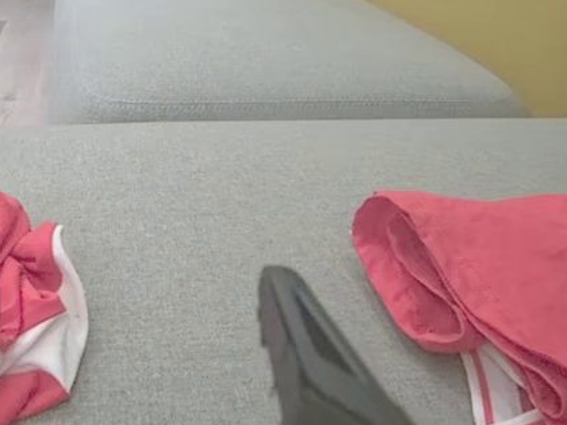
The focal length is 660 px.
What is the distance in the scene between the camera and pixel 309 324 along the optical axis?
9.4cm

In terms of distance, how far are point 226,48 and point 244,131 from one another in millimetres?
312

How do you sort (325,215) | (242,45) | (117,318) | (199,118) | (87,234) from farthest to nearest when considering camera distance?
(242,45), (199,118), (325,215), (87,234), (117,318)

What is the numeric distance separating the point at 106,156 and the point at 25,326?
0.236 m

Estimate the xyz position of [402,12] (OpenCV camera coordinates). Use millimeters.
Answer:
(204, -357, 1273)

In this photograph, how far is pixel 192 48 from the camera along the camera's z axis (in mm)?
823

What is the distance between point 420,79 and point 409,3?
0.462 meters

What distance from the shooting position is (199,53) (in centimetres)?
81.2

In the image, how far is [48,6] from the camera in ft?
8.706

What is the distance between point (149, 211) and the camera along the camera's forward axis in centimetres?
39.9

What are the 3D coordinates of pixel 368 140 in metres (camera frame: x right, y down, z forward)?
(0.063, -0.056, 0.549)

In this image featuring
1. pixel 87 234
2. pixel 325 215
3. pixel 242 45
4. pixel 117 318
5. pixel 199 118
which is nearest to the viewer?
pixel 117 318

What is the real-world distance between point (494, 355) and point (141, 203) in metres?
0.212

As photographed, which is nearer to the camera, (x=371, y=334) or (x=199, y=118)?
(x=371, y=334)

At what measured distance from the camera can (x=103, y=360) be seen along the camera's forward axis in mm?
286

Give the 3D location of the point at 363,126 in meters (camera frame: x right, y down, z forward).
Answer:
(0.063, -0.071, 0.585)

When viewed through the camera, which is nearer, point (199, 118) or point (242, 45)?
point (199, 118)

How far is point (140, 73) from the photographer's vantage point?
763 mm

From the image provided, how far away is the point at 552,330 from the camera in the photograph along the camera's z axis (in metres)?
0.307

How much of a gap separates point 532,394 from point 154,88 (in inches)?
22.01

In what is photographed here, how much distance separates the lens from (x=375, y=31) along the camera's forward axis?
98.3cm

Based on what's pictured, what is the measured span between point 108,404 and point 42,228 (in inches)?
3.42
